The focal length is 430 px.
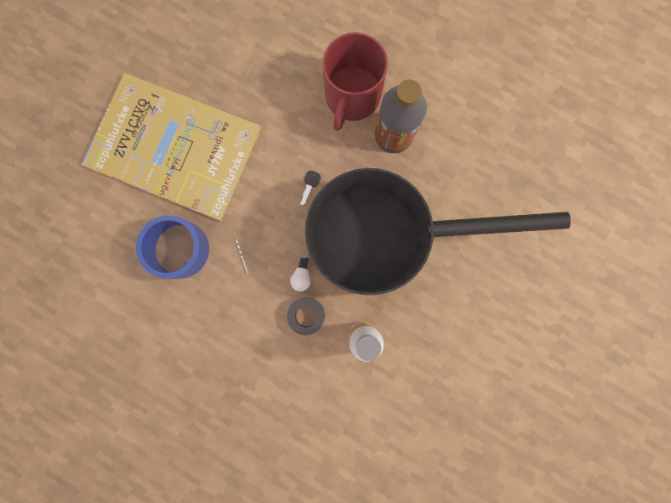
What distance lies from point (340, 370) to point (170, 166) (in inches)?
16.05

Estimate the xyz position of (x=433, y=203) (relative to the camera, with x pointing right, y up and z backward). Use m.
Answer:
(0.152, 0.075, -0.664)

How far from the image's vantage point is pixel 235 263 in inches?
25.94

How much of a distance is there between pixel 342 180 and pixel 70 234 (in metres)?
0.435

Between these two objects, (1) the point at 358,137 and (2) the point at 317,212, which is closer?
(2) the point at 317,212

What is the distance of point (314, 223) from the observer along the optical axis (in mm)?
641

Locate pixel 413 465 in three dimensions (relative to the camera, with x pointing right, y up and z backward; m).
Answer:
(0.115, -0.314, -0.630)

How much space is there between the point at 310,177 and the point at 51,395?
513 millimetres

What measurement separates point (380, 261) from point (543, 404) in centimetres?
31.9

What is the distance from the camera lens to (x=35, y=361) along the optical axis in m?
0.649

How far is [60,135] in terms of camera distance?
680mm

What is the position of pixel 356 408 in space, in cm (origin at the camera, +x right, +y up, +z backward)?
(3.2, -23.3, -63.8)

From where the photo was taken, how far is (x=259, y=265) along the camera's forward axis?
658 millimetres

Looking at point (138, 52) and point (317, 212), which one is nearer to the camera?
point (317, 212)

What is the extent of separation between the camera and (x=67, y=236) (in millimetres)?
665

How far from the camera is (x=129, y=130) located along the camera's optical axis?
0.669 metres

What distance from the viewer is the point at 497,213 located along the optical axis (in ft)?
2.171

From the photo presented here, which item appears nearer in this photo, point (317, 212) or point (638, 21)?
point (317, 212)

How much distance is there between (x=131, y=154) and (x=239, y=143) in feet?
0.555

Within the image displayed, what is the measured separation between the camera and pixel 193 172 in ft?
2.171

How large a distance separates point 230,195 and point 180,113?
6.01 inches
